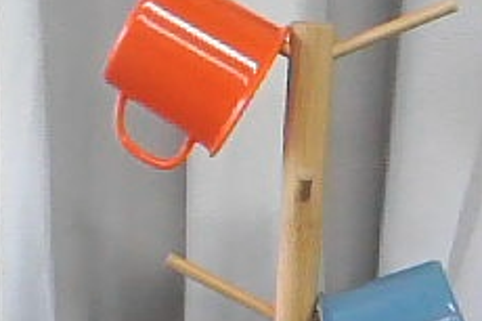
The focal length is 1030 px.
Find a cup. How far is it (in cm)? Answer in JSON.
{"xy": [193, 55], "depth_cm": 48.6}
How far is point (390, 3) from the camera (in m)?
0.656
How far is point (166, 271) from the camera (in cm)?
74.7
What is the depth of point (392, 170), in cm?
66.9
